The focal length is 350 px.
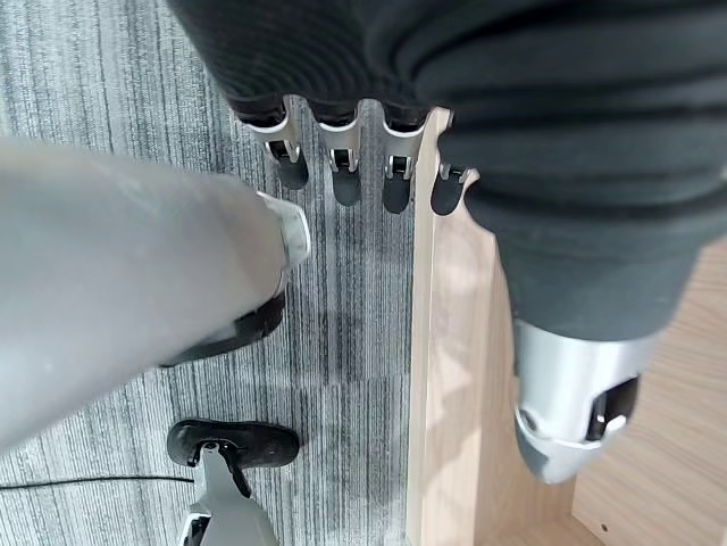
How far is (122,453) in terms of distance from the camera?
0.518 metres

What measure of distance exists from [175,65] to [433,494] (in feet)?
2.396

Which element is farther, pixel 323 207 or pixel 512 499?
pixel 512 499

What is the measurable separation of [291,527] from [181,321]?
641 millimetres

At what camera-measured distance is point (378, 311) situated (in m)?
0.589

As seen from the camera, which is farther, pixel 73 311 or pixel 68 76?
pixel 68 76

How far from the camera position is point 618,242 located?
4.8cm

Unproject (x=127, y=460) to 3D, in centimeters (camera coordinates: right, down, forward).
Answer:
(-35.5, 24.5, 52.2)

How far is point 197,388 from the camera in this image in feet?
1.739

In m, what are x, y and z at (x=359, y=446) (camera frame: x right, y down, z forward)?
(-0.021, 0.271, 0.629)

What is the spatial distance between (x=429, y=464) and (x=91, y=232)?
23.95 inches

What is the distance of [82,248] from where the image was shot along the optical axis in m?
0.086

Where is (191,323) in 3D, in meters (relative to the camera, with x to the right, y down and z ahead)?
(-0.064, 0.011, 0.127)

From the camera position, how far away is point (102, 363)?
94 mm

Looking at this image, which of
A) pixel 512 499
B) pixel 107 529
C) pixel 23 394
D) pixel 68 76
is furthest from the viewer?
pixel 512 499

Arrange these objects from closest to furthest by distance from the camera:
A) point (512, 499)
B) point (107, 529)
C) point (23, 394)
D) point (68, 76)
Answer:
point (23, 394) < point (68, 76) < point (107, 529) < point (512, 499)

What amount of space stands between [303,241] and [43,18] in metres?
0.460

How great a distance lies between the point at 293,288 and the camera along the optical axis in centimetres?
54.2

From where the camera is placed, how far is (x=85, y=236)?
0.286 ft

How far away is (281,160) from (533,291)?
12.1cm

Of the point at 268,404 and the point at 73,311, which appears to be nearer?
the point at 73,311

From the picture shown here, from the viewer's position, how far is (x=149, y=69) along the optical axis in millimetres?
439

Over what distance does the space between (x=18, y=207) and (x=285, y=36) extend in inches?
2.59
